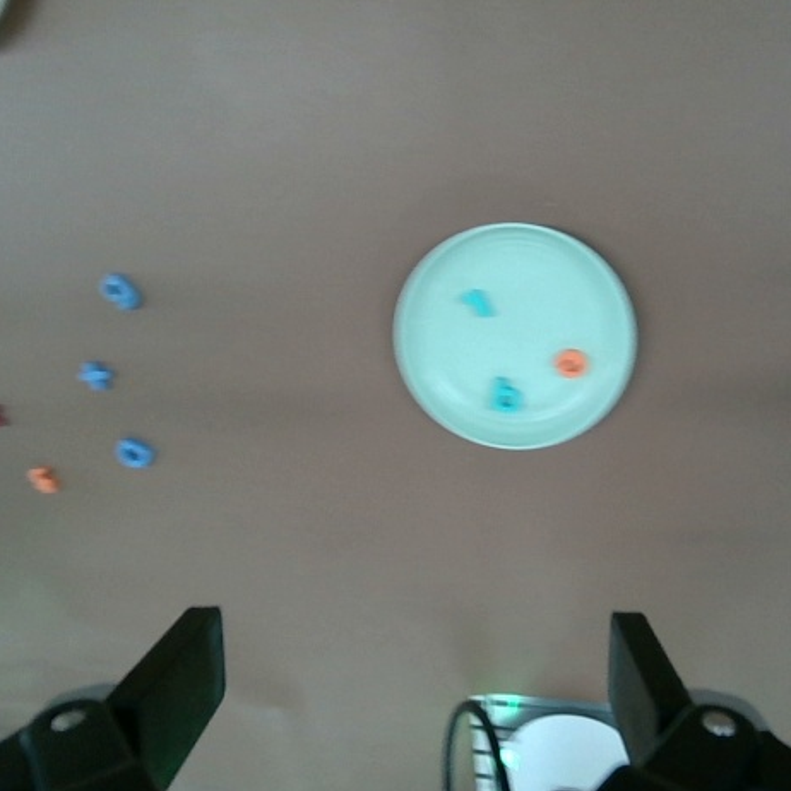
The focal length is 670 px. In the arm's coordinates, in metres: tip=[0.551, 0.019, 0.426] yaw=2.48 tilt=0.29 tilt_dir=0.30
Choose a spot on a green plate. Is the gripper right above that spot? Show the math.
Green plate: at (514, 262)
Spot straight below the gripper: (533, 284)
Offset right in the picture ≈ -0.016 m
Offset up in the picture ≈ 0.018 m
Picture right, in the arm's axes = (cos(yaw), sin(yaw)) = (cos(2.48), sin(2.48)) = (-0.789, 0.614)
Picture up, in the arm's axes = (-sin(yaw), cos(yaw)) = (-0.614, -0.789)
Move = offset right × picture right + offset up × picture up = -0.016 × (-0.789, 0.614) + 0.018 × (-0.614, -0.789) = (0.002, -0.024) m
Goal = tip + move = (0.551, 0.019) + (0.002, -0.024) = (0.553, -0.005) m
Length of the move = √(0.002² + (-0.024)²) = 0.024 m
Lined up (within 0.02 m)? 0.024 ≥ 0.02, so no
